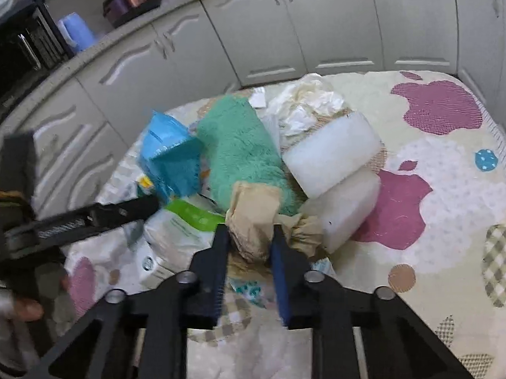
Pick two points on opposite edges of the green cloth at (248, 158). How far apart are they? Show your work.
Physical size ~ 5.9 cm
Edges: (210, 173), (276, 149)
Size in the image = sqrt((276 - 210)**2 + (173 - 149)**2) = 70 px
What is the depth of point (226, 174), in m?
0.17
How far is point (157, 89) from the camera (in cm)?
91.0
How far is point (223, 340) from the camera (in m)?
0.14
